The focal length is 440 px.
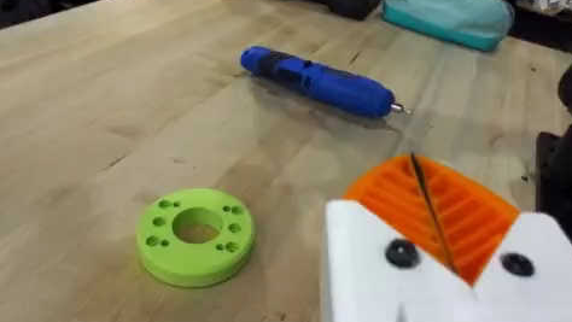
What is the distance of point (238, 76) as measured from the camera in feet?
1.940

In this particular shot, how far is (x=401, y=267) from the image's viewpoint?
0.106 metres

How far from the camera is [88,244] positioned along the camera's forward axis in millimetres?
345

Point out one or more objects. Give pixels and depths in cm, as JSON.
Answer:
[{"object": "screwdriver", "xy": [315, 78], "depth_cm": 53.7}, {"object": "teal pouch", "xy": [447, 9], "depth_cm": 79.4}]

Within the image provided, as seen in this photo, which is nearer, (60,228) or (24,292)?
(24,292)

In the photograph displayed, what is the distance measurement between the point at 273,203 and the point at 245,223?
0.056 m

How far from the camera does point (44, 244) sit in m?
0.341

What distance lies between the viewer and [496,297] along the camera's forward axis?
10.0 cm

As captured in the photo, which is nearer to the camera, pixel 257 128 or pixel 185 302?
pixel 185 302

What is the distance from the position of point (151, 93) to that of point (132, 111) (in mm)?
45

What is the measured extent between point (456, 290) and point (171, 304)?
25.2 centimetres

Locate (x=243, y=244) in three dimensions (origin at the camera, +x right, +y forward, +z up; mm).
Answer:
(-32, 337, -63)

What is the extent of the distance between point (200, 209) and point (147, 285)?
0.070 m

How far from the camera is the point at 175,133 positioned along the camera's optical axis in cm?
47.2

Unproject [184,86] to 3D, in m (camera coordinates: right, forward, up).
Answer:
(-0.127, 0.553, 0.094)

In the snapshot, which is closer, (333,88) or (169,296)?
(169,296)

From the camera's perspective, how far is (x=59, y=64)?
561 mm

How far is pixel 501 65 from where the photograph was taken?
74.2 centimetres
